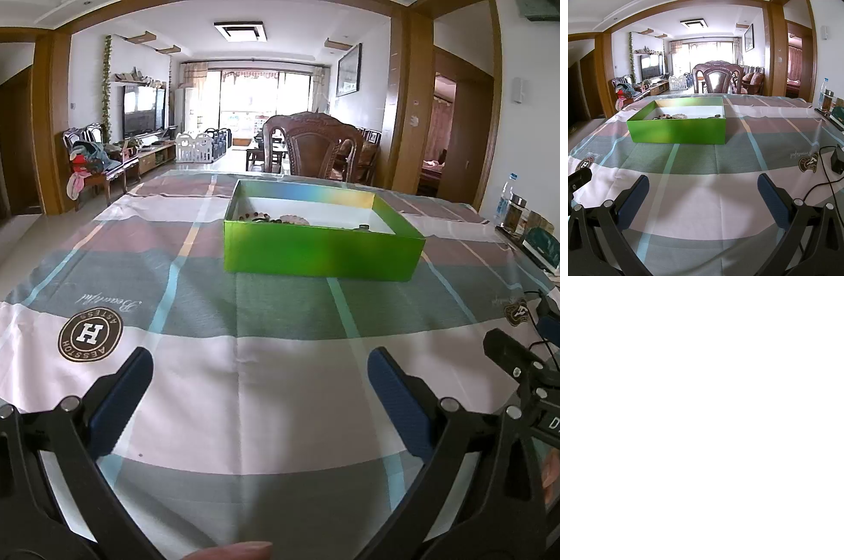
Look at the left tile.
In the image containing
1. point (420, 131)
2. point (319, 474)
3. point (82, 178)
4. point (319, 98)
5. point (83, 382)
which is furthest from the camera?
point (319, 98)

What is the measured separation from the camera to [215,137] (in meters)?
4.359

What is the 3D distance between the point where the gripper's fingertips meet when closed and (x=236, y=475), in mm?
108

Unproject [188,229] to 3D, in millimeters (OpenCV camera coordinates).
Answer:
(-159, -88, 437)

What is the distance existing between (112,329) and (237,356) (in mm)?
136

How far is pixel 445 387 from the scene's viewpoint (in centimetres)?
21.9

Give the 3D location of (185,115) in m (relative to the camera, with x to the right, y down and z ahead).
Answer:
(-2.010, -3.607, 4.726)

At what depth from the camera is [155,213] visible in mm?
480

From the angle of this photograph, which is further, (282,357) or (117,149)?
(117,149)

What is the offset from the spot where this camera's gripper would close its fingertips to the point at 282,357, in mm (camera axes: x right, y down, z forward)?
(14, 41, 111)

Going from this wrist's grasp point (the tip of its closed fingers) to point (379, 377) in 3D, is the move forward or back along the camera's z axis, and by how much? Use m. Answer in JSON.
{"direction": "back", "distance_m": 0.030}

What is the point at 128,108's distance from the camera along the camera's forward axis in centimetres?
308.2

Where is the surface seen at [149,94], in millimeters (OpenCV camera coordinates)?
(-2314, -3402, 3525)

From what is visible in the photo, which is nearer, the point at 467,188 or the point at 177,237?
the point at 177,237

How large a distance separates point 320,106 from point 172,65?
3.415 metres

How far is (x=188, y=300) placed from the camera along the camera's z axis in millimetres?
289

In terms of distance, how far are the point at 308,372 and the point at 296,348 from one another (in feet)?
0.097

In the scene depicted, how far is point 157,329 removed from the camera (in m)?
0.247

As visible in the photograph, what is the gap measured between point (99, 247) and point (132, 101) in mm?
4528

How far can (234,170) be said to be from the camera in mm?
3904

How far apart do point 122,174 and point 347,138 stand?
9.607 ft

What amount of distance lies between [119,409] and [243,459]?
0.124 metres

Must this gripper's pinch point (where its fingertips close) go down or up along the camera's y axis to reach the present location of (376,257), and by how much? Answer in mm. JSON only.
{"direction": "up", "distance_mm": 60}

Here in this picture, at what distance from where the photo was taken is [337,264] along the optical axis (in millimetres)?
343

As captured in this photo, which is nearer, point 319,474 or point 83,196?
point 319,474

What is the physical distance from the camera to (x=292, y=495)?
0.138m

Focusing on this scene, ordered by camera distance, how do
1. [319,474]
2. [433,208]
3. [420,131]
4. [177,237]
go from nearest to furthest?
[319,474]
[177,237]
[433,208]
[420,131]
